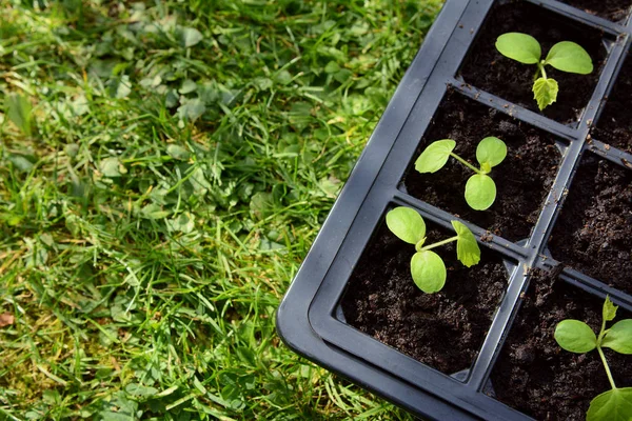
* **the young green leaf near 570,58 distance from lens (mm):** 373
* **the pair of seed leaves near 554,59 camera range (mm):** 375
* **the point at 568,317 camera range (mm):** 354
